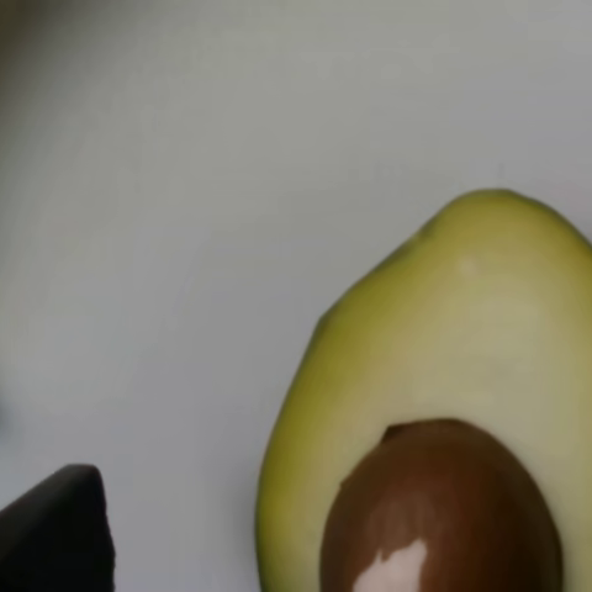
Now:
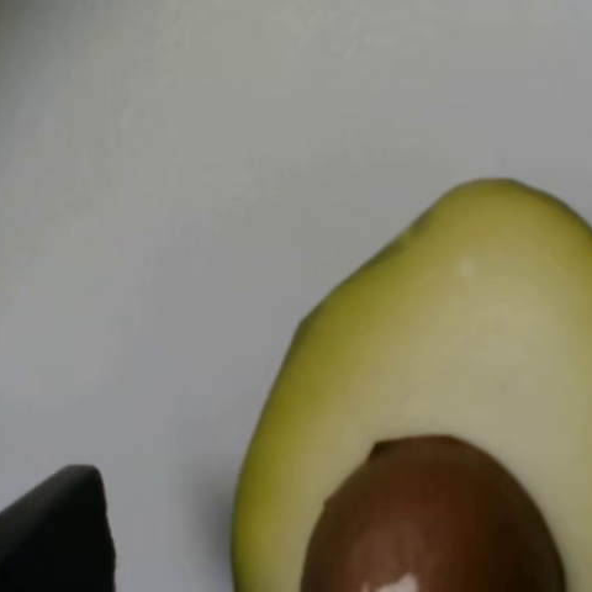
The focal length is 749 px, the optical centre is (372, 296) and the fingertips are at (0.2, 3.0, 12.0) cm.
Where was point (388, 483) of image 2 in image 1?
[399, 459]
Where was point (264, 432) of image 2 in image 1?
[286, 421]
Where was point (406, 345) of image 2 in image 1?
[413, 338]
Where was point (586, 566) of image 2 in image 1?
[580, 541]
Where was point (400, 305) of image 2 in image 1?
[407, 301]
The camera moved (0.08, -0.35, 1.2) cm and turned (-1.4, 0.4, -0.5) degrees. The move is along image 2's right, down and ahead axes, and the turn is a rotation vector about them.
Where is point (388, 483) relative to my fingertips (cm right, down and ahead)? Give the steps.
In image 1: (399, 459)
Lens distortion: small
Corrected for the turn = (399, 459) rotated by (1.4, -0.4, 0.5) degrees = (392, 440)
Shift in y = 440 - 483 = -43 px
Pixels from centre = 440 - 296 = 144 px
Depth = (focal length * move down - pixels from centre * move ahead) / shift = (749 * (-0.35) - 144 * 1.2) / (-43) = (-262.15 - 172.8) / (-43) = -434.95 / (-43) = 10.1 cm
Right of the camera = (x - centre x) * depth / focal length = (388 - 372) * 10.1 / 749 = 0.2 cm
Down from the camera = (y - centre y) * depth / focal length = (483 - 296) * 10.1 / 749 = 2.5 cm
From the fingertips = (right, down, depth) - fingertips = (0.2, 2.5, 10.1) - (0.2, 3.0, 12.0) = (0.0, -0.5, -1.9) cm
Is that point where the fingertips would close? maybe
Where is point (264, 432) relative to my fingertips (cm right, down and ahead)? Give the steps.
In image 1: (286, 421)
Lens distortion: small
Corrected for the turn = (286, 421) rotated by (1.4, -0.4, 0.5) degrees = (280, 402)
Shift in y = 402 - 432 = -30 px
Pixels from centre = 402 - 296 = 106 px
Depth = (focal length * move down - pixels from centre * move ahead) / shift = (749 * (-0.35) - 106 * 1.2) / (-30) = (-262.15 - 127.2) / (-30) = -389.35 / (-30) = 13.0 cm
Right of the camera = (x - centre x) * depth / focal length = (264 - 372) * 13.0 / 749 = -1.9 cm
Down from the camera = (y - centre y) * depth / focal length = (432 - 296) * 13.0 / 749 = 2.4 cm
From the fingertips = (right, down, depth) - fingertips = (-1.9, 2.4, 13.0) - (0.2, 3.0, 12.0) = (-2.1, -0.6, 1.0) cm
Is that point where the fingertips would close? maybe
